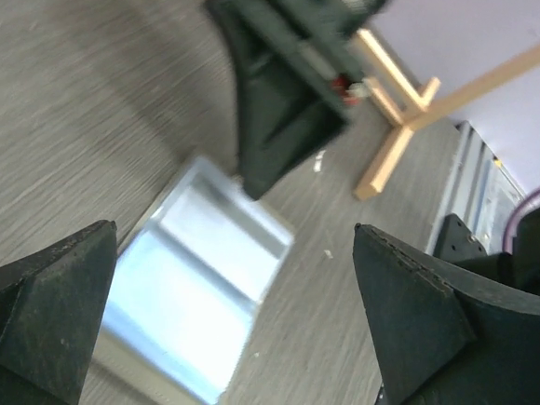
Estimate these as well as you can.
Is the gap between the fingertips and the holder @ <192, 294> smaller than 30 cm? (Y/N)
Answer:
Y
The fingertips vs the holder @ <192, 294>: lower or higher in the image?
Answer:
higher
